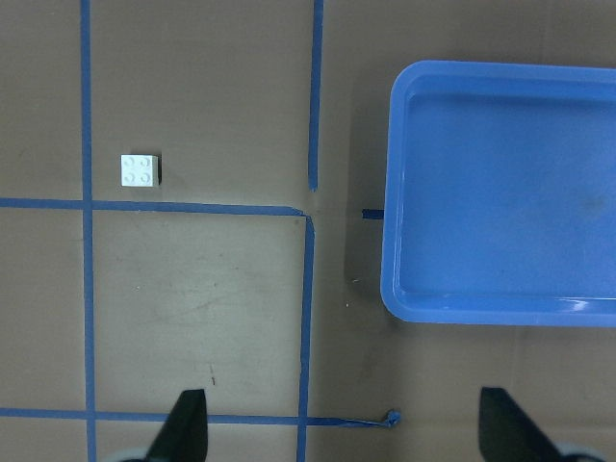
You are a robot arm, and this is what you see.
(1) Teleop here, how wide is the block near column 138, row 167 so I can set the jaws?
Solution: 1.4in.
